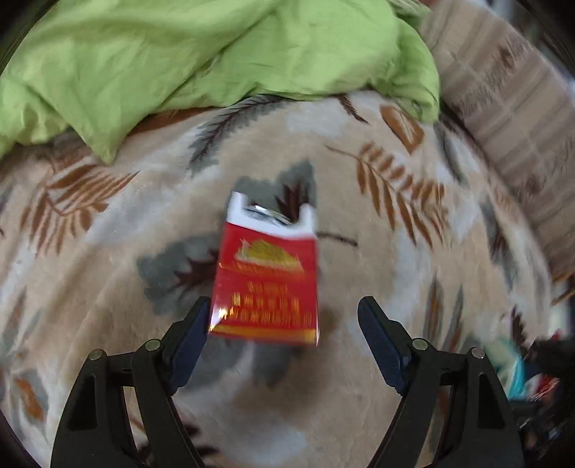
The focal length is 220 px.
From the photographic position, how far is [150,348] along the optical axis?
65 mm

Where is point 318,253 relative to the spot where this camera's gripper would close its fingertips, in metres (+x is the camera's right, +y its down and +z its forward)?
(0.022, -0.025, 0.017)

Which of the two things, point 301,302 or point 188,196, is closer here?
point 301,302

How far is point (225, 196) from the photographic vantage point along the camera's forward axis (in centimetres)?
15.3

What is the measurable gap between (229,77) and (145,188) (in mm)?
172

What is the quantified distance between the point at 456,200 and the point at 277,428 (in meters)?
0.304

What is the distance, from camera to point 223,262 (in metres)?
0.110

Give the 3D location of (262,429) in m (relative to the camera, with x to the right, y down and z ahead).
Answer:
(-0.013, 0.101, 0.085)

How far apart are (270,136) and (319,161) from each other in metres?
0.054

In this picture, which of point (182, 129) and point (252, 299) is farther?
point (182, 129)

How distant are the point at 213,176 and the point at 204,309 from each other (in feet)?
0.353

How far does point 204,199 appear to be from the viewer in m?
0.148

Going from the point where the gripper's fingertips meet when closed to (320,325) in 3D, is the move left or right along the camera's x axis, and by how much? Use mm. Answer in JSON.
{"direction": "right", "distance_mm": 20}

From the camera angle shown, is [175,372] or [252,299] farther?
[252,299]

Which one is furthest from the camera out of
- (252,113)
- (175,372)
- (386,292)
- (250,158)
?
(252,113)

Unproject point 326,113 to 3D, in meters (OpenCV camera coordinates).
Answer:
(0.052, -0.167, 0.255)

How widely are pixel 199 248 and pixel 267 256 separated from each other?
0.150ft

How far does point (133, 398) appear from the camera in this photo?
0.075 metres

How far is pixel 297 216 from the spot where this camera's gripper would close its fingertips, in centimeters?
5.8

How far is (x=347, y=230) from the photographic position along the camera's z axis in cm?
16.2

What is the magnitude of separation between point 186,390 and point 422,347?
0.114m

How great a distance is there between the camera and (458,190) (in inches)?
9.28

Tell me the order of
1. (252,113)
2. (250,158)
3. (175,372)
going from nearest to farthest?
(175,372) → (250,158) → (252,113)

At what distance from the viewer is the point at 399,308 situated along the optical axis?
138 mm

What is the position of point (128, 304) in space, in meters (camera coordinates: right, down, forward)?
(-0.092, 0.037, 0.101)

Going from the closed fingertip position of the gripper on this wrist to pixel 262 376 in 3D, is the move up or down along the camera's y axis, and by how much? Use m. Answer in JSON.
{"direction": "down", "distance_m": 0.038}

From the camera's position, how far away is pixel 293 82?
24.5 centimetres
